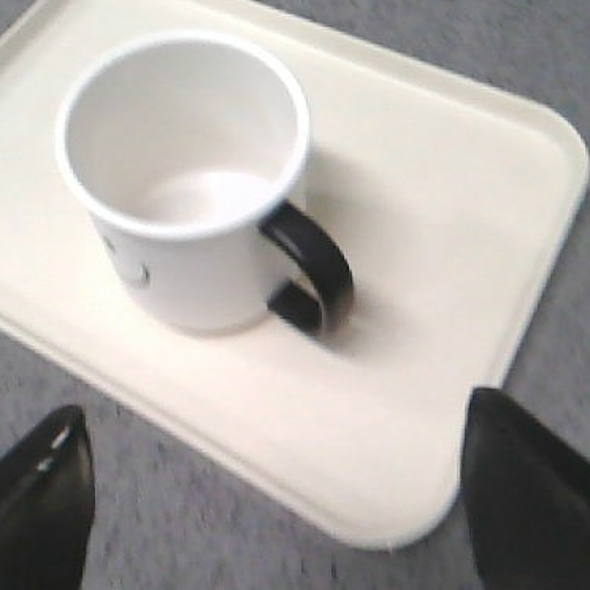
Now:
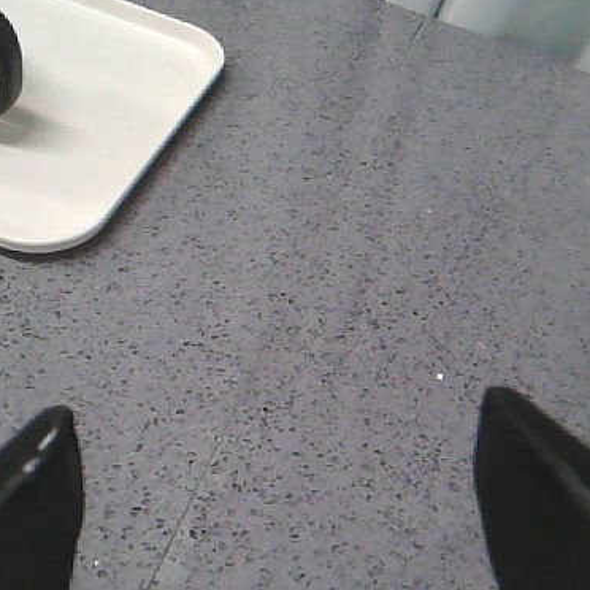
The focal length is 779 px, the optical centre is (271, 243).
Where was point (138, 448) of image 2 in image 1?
out of view
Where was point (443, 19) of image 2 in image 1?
out of view
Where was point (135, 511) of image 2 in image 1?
out of view
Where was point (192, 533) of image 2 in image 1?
out of view
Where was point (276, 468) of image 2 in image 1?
out of view
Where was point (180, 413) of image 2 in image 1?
out of view
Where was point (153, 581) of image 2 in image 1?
out of view
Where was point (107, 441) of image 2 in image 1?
out of view
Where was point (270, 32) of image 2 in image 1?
out of view
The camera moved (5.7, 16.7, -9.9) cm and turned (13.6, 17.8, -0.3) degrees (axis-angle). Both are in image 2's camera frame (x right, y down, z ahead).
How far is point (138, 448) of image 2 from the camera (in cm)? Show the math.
Match in image 1: out of view, so can't triangulate
Depth ≈ 29.8 cm
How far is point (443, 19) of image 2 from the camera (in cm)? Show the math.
Match in image 1: out of view, so can't triangulate
Depth ≈ 60.9 cm
